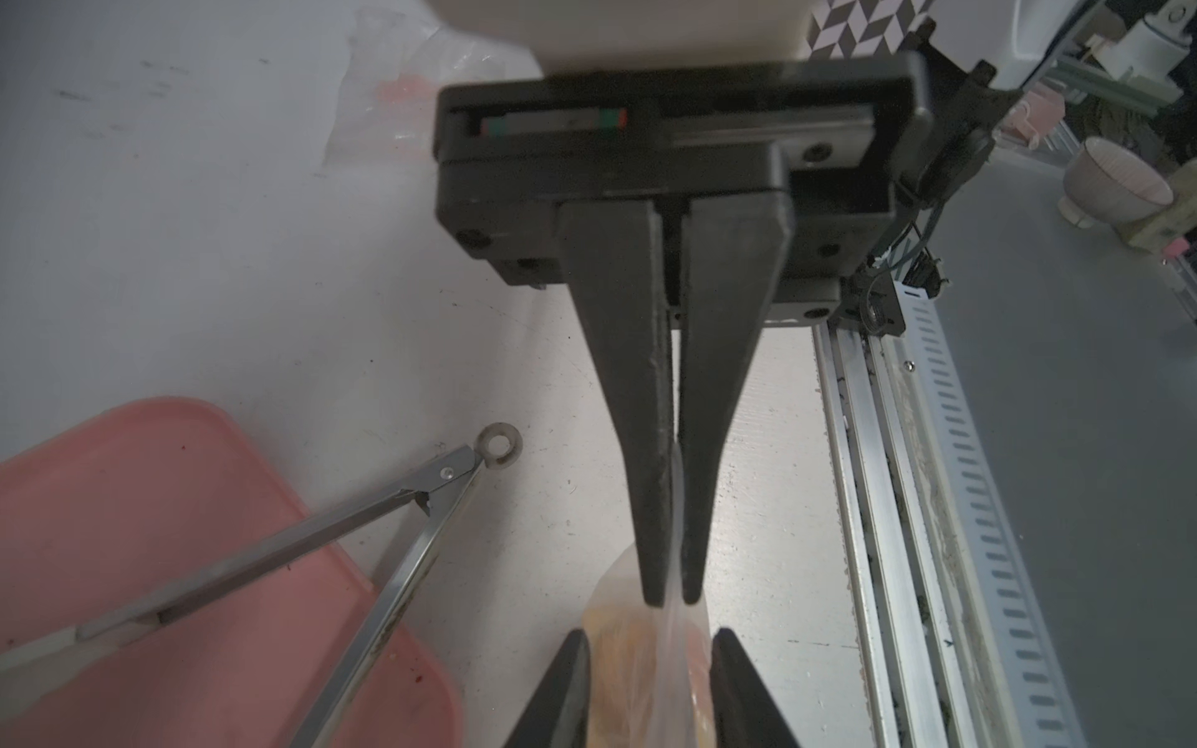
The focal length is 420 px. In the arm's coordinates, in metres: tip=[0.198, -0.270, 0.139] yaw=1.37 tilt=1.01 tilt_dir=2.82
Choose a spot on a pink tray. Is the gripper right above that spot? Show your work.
Pink tray: at (151, 492)
Going straight down, the gripper lands at: (577, 645)
Offset right in the image ≈ -0.195 m
Offset up in the image ≈ 0.056 m
Image right, in the arm's axes = (cos(yaw), sin(yaw)) = (cos(1.37), sin(1.37)) = (0.199, 0.980)
Image up, in the arm's axes = (-sin(yaw), cos(yaw)) = (-0.980, 0.199)
Move = offset right × image right + offset up × image up = -0.195 × (0.199, 0.980) + 0.056 × (-0.980, 0.199) = (-0.094, -0.180) m
Goal = tip + move = (0.198, -0.270) + (-0.094, -0.180) = (0.104, -0.450) m
Distance to move = √((-0.094)² + (-0.180)²) = 0.203 m
Lined up (within 0.02 m)? 0.203 ≥ 0.02, so no
